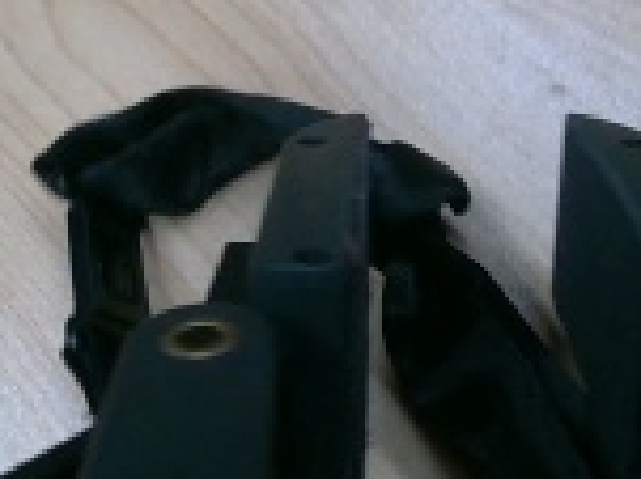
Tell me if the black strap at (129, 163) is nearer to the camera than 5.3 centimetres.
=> no
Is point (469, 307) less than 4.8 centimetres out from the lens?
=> no
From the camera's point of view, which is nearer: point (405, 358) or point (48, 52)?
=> point (405, 358)
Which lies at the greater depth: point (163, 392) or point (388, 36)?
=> point (388, 36)
